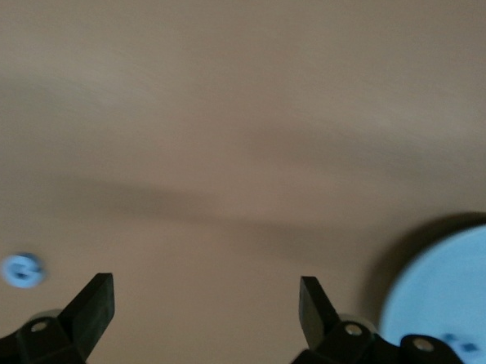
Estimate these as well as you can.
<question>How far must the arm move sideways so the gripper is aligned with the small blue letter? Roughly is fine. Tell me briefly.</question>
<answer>0.18 m to the left, roughly.</answer>
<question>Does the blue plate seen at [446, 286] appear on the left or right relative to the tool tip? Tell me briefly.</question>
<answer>Right, that's it.</answer>
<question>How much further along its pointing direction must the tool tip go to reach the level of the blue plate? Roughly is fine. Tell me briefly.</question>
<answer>Close to 0.11 m.</answer>
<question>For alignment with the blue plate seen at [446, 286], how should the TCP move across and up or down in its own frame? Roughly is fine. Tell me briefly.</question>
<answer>It's 0.21 m to the right and 0.05 m down.</answer>
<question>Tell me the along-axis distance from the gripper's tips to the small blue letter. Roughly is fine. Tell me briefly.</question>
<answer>Around 0.13 m to go.</answer>
